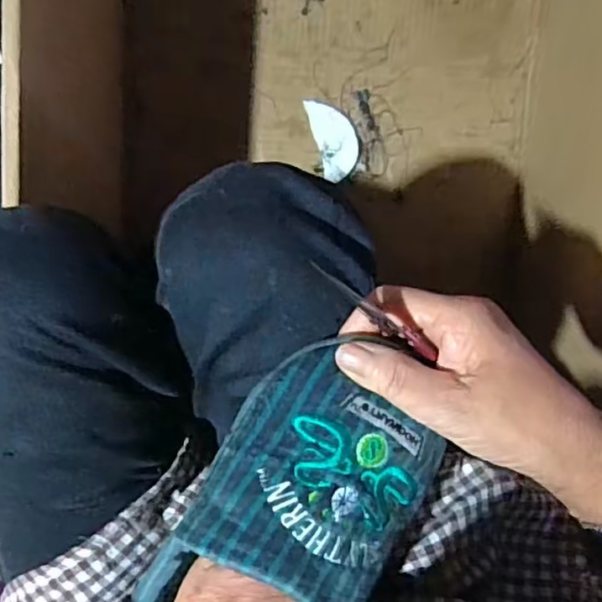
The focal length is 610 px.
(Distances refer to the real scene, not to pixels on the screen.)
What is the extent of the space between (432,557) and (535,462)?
0.300ft

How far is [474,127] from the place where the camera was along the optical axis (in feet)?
2.51

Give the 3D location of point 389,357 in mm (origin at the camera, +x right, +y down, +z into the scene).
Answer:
(38, 27, 269)

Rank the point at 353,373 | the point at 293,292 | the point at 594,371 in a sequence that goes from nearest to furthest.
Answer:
the point at 353,373 < the point at 293,292 < the point at 594,371

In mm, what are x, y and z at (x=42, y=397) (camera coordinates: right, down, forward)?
(-124, 48, 283)

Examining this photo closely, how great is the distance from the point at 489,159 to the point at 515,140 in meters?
0.03

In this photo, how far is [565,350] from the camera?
23.53 inches

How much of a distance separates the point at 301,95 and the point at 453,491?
20.48 inches

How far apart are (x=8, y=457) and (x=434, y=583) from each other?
0.23 metres

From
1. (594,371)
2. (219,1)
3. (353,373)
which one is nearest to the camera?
(353,373)

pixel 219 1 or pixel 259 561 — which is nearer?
pixel 259 561

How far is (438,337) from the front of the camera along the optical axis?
0.27m

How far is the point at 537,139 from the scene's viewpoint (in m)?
0.74

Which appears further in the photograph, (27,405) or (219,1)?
(219,1)

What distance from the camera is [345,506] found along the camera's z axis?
0.26 meters

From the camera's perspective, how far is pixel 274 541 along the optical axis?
24.5cm

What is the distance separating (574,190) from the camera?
2.120 ft

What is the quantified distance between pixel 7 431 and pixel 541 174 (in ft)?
2.05

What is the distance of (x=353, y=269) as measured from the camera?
1.067 ft

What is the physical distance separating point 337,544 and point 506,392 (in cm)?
9.6

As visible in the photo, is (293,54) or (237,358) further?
(293,54)

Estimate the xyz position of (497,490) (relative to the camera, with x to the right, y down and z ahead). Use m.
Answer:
(0.113, 0.111, 0.345)

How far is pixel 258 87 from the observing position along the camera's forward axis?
72.9 centimetres
